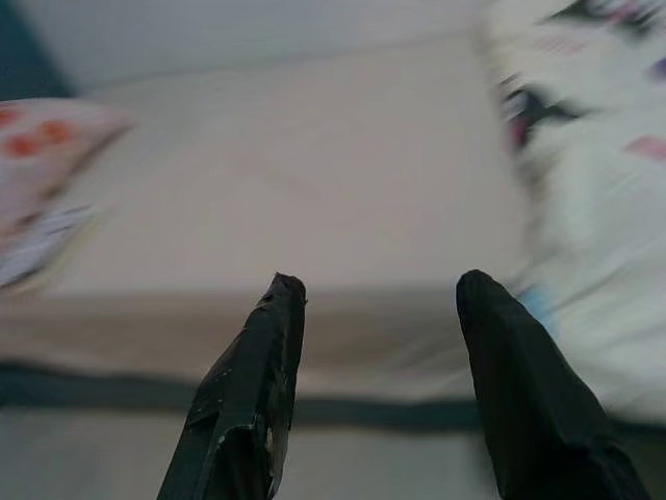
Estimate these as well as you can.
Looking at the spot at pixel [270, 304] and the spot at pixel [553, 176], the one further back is the spot at pixel [553, 176].
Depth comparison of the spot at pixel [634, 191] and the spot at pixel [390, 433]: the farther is the spot at pixel [390, 433].
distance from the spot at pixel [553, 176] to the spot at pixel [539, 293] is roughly 7.5 in
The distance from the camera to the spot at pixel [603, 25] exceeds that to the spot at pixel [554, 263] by 13.7 in.
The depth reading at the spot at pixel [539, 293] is 18.5 in.
